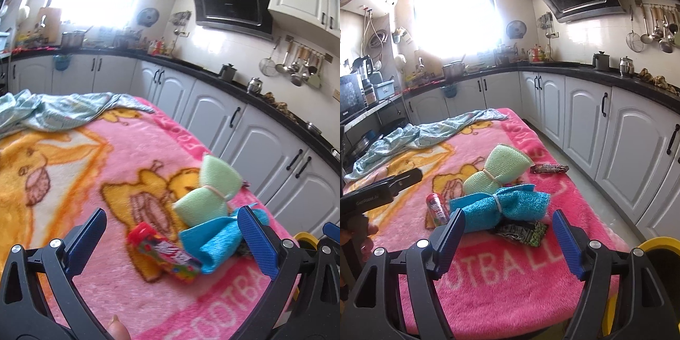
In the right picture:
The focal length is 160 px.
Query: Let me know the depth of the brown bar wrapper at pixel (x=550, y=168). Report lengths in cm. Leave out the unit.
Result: 33.6
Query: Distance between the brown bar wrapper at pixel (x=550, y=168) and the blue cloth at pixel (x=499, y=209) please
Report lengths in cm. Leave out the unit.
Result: 15.5
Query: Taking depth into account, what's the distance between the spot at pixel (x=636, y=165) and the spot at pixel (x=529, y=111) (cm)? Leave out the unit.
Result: 130.3
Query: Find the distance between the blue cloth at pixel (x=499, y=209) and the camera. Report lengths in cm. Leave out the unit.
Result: 23.6
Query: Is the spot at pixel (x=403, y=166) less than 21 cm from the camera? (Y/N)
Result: N.
